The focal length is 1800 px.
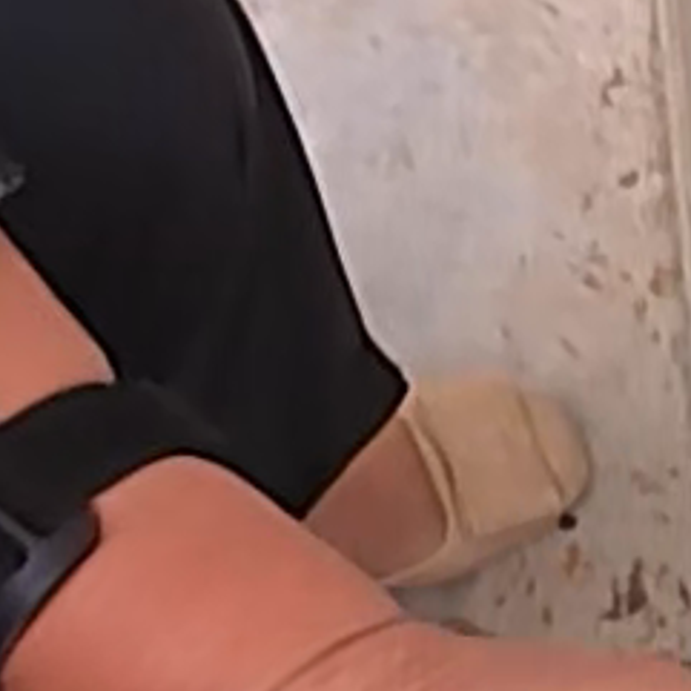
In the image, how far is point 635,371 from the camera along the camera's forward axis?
0.839 metres

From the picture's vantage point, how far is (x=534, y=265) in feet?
2.816

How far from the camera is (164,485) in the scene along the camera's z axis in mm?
320

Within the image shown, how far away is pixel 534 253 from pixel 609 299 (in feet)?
0.138

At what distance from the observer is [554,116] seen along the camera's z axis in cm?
88.1

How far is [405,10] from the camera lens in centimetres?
90.2

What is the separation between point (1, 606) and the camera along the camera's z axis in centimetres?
31.2

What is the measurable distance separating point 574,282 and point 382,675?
22.48 inches

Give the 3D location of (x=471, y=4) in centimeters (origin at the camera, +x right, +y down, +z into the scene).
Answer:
(6.3, -17.3, 90.1)

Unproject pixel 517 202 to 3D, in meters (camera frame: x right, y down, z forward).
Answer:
(0.083, -0.069, 0.868)

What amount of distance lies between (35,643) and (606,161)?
0.607 m

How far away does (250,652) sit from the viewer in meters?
0.302

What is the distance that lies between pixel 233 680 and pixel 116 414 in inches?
2.21

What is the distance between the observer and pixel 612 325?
2.778ft

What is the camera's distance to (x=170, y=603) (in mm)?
305

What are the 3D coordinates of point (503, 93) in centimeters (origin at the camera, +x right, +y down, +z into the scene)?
(7.8, -12.5, 88.5)
